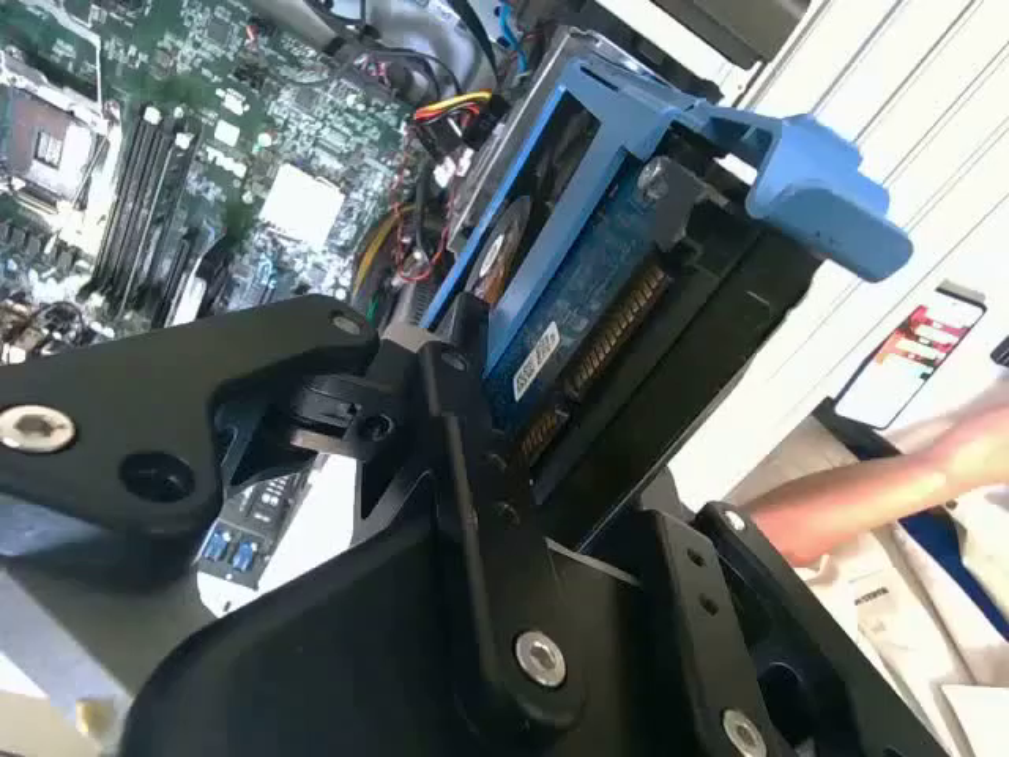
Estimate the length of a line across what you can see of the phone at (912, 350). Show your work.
Physical size ≈ 15.7 cm
Opposite edges: (857, 420), (956, 297)
Apparent size = sqrt((956 - 857)^2 + (420 - 297)^2) = 158 px
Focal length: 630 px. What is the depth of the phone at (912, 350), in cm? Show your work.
Distance from the camera = focal length * physical size / apparent size = 630 * 15.7 / 158 = 62.6 cm
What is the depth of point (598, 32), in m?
0.258
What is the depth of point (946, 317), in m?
0.605
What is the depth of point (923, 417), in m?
0.684
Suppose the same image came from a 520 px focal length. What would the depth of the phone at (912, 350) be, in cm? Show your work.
Distance from the camera = focal length * physical size / apparent size = 520 * 15.7 / 158 = 51.7 cm
